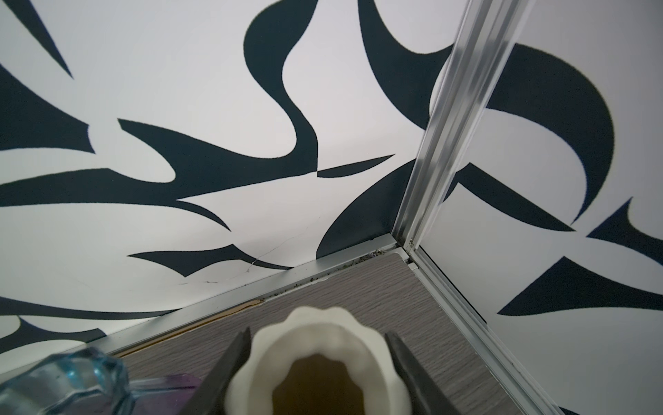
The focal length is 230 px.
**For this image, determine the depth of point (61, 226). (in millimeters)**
188mm

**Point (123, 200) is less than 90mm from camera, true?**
no

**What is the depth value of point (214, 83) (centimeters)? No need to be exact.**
17cm

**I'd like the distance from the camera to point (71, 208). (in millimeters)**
184mm

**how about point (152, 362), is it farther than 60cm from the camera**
no

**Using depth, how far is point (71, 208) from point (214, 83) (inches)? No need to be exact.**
6in

